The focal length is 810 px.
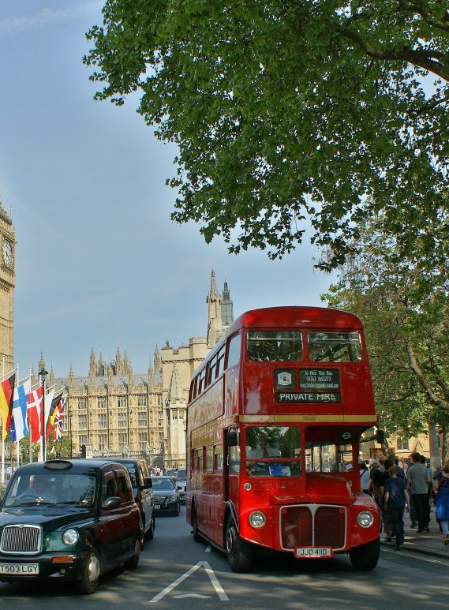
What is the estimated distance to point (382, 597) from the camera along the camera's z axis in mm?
10810

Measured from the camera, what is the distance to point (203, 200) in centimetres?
1855

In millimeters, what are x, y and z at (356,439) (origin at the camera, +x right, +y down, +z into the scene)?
(2382, 2436, 14719)

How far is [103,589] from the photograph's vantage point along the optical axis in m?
12.1

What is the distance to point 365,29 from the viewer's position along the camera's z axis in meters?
16.4

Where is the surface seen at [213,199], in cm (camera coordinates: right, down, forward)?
(-25, -244, 1857)

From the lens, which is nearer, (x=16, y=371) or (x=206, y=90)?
(x=206, y=90)

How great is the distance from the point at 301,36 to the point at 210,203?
15.3 feet

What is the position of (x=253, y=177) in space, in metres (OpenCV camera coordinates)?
(0.68, -2.94, 18.60)

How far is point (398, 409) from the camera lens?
35.5 metres

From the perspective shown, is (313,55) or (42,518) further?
(313,55)

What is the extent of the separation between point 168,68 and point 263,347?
25.4ft

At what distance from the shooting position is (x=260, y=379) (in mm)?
14264

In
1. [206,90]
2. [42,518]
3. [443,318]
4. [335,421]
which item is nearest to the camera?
[42,518]

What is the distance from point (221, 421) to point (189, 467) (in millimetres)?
9552

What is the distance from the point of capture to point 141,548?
1728 centimetres

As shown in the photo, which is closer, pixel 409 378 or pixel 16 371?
pixel 409 378

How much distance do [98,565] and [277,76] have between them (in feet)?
30.5

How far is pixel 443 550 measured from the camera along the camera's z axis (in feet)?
54.8

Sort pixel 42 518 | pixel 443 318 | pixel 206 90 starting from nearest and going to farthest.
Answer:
pixel 42 518, pixel 206 90, pixel 443 318

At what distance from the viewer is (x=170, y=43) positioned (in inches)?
680

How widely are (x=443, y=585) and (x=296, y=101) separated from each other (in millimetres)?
9184

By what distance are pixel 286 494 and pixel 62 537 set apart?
4371 mm
